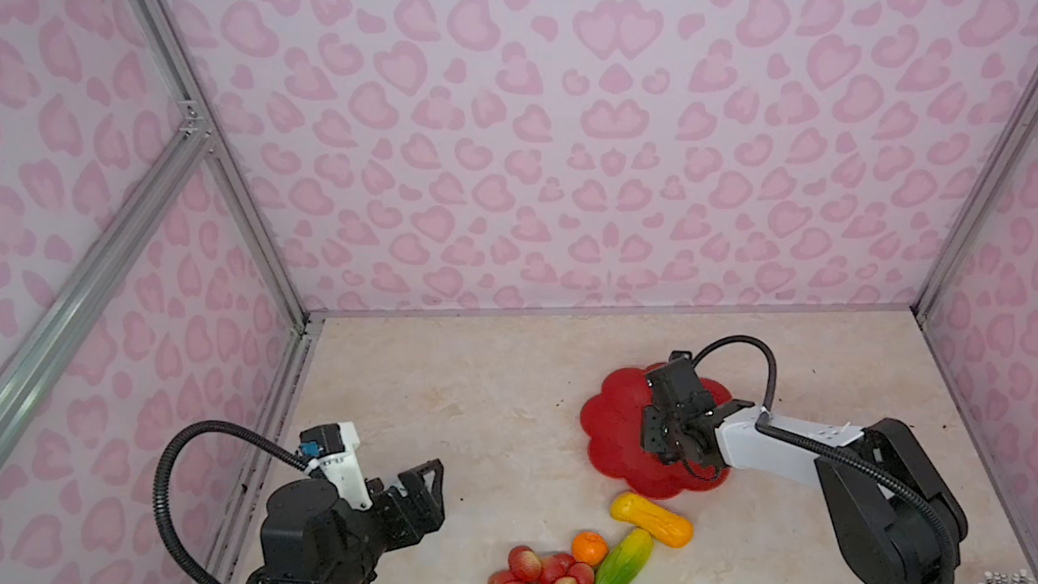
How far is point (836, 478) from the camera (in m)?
0.562
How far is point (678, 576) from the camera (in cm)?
90.5
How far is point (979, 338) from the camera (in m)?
1.126
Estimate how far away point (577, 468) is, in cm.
102.4
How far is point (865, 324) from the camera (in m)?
1.222
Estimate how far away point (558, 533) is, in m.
0.954
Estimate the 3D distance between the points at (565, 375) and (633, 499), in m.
0.289
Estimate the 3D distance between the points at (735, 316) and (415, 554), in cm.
71.1
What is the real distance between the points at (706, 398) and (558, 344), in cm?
41.7
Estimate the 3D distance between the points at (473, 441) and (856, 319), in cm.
74.0
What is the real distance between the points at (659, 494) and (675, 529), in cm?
5.5
